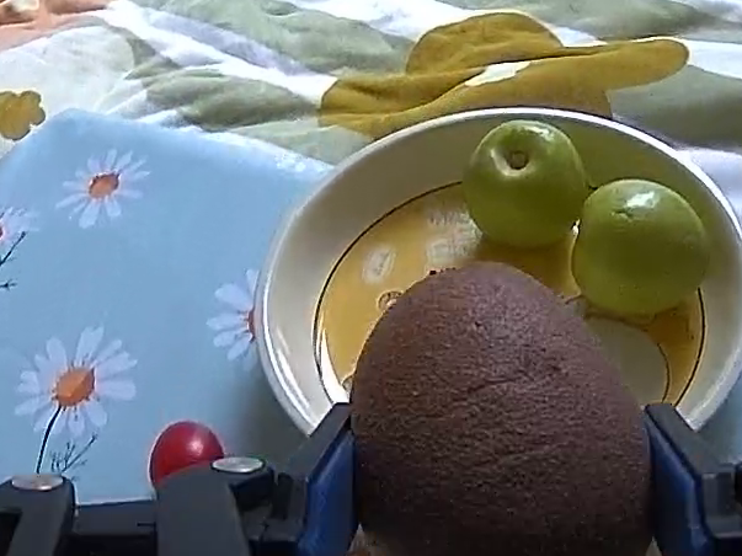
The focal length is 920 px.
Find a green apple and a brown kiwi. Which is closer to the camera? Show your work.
Green apple: at (645, 245), depth ≈ 34.7 cm
Brown kiwi: at (501, 445), depth ≈ 11.3 cm
Depths: 11.3 < 34.7
Answer: brown kiwi
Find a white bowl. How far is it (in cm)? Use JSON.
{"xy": [412, 162], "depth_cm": 42.1}
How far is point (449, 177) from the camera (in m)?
0.427
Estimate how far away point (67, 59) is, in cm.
84.8
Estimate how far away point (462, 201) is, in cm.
42.3
